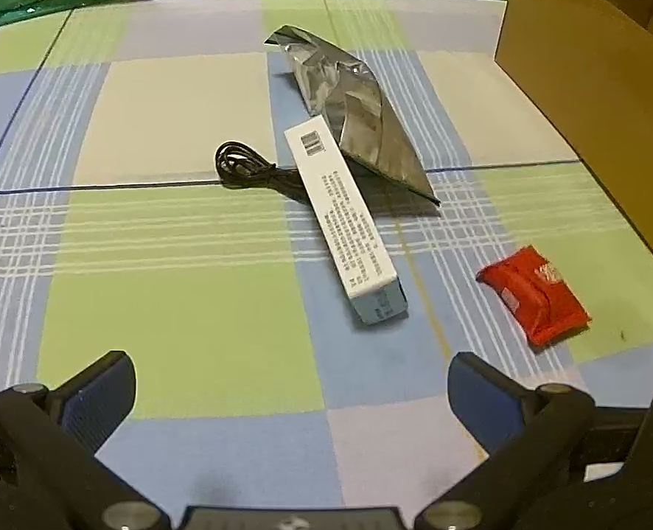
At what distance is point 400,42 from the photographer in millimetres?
520

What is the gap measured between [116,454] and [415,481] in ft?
0.46

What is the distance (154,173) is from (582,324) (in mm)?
299

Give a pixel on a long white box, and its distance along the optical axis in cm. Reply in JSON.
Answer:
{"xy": [344, 220], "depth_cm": 28.9}

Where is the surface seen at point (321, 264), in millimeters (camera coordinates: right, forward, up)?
(-3, 328, 0)

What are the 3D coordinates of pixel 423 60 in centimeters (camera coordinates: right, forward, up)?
(9.5, 49.7, 19.4)

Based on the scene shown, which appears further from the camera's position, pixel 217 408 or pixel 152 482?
pixel 217 408

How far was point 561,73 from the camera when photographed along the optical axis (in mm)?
415

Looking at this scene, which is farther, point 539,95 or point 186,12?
point 186,12

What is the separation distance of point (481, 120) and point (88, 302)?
1.110ft

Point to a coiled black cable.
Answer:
(241, 166)

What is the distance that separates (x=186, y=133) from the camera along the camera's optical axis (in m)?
0.40

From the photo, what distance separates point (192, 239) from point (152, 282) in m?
0.04

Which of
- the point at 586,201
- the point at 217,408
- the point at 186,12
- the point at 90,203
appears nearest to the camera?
the point at 217,408

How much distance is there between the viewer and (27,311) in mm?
282

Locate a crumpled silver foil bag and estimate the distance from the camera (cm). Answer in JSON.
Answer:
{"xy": [357, 116], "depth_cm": 33.5}

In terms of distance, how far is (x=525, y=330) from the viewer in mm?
302

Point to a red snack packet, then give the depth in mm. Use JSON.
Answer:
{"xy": [534, 295], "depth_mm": 299}

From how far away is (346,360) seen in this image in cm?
28.4

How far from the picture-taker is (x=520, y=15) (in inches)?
17.72

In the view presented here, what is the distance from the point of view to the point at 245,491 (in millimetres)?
233
